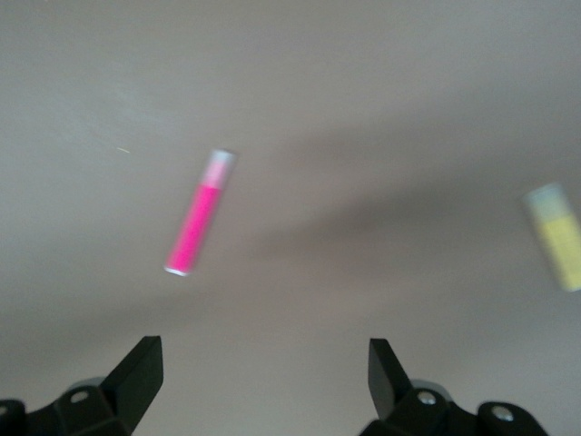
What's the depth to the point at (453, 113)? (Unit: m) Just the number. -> 0.326
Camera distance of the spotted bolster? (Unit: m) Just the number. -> no spotted bolster in this image
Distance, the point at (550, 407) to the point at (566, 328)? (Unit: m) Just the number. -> 0.111
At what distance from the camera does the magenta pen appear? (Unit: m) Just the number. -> 0.344
